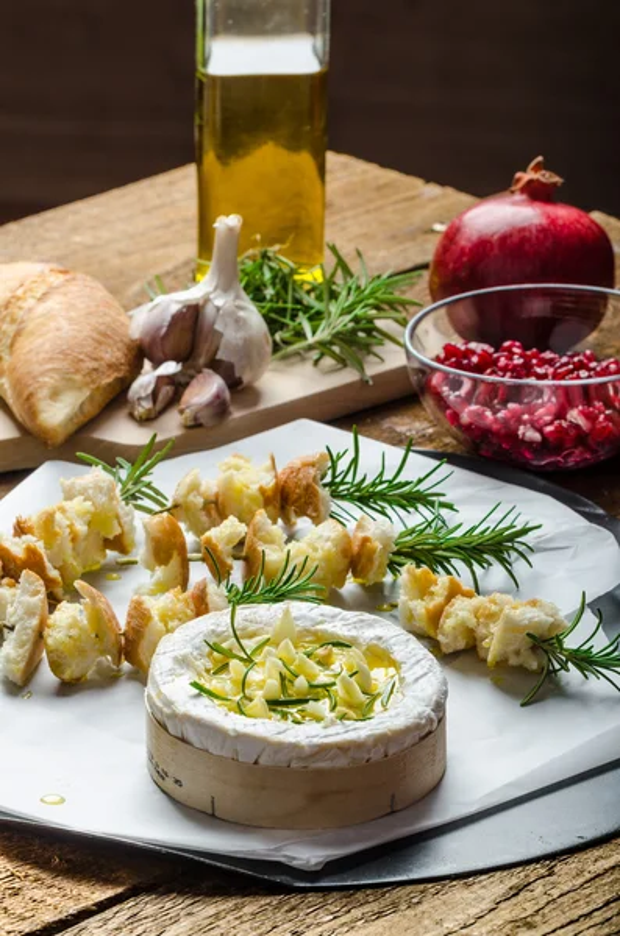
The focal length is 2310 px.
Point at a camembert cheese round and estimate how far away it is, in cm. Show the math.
Location: (294, 715)
Endpoints: (147, 705), (444, 721)
Apparent span = √((444 − 147)² + (721 − 705)²) = 297 px
Physical span ≈ 11.0 cm
Distance = focal length × physical span ÷ apparent span = 2310 × 11.0 ÷ 297 = 85.6 cm
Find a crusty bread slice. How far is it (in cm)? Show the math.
Location: (81, 635)
Endpoints: (64, 680), (99, 592)
Apparent span = √((99 − 64)² + (680 − 592)²) = 95 px
Physical span ≈ 3.8 cm
Distance = focal length × physical span ÷ apparent span = 2310 × 3.8 ÷ 95 = 92.4 cm
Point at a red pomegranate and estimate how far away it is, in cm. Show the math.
Location: (522, 259)
Endpoints: (433, 298), (606, 234)
Apparent span = √((606 − 433)² + (298 − 234)²) = 184 px
Physical span ≈ 9.9 cm
Distance = focal length × physical span ÷ apparent span = 2310 × 9.9 ÷ 184 = 124.3 cm
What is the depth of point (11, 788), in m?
0.868
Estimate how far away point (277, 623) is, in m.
0.894
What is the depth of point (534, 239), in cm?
123.8
